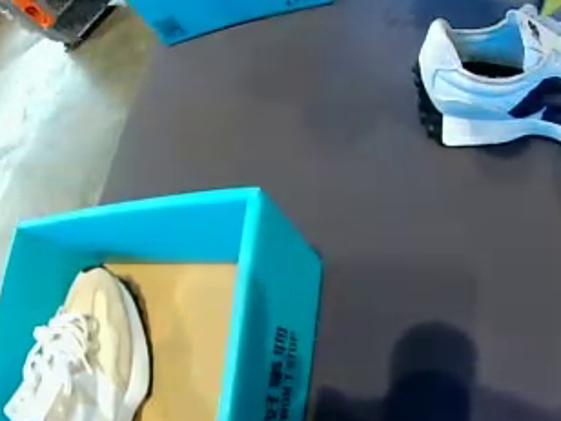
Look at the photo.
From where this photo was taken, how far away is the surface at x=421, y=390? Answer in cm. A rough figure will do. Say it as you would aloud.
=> Twenty-eight centimetres.
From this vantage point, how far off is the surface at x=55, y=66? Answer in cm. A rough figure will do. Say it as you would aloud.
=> Two hundred eighty-eight centimetres.
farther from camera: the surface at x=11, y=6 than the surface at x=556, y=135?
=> Yes.
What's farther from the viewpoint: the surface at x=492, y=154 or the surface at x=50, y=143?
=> The surface at x=50, y=143.
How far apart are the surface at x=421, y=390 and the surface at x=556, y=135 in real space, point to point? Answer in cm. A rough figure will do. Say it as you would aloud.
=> Twenty-nine centimetres.
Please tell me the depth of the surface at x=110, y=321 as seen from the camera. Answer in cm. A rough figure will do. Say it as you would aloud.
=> Thirty-five centimetres.
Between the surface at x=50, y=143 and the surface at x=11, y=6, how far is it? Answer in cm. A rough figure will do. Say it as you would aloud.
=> One hundred thirty-seven centimetres.
